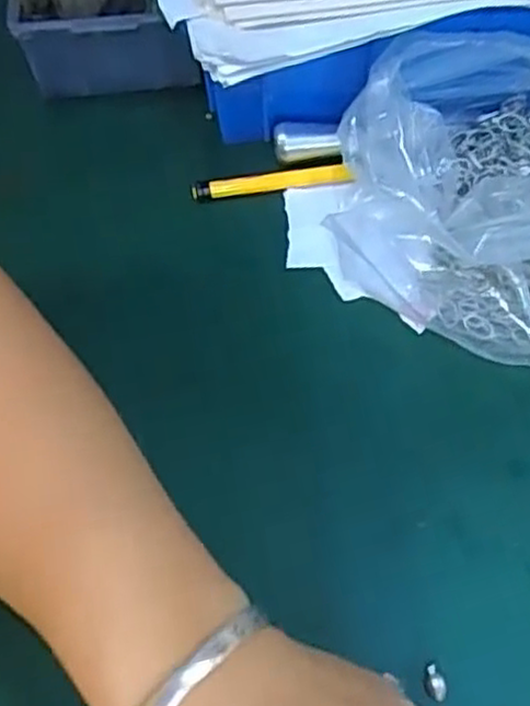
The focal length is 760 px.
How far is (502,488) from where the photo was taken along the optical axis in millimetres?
321

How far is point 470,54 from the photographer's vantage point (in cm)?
34.5

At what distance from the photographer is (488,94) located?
1.203ft

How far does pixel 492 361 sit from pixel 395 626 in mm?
126

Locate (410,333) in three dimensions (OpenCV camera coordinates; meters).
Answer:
(0.071, -0.010, 0.359)

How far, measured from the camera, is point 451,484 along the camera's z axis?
324 millimetres

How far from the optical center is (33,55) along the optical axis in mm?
415

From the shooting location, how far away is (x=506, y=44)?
344 mm

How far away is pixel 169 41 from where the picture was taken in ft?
1.318

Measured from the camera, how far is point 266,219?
15.71 inches

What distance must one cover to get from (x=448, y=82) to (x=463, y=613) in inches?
9.55

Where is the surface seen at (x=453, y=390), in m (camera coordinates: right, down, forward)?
(0.088, 0.017, 0.345)

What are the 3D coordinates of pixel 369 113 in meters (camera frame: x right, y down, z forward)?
(0.047, -0.108, 0.329)

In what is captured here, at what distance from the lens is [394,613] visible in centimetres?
29.7
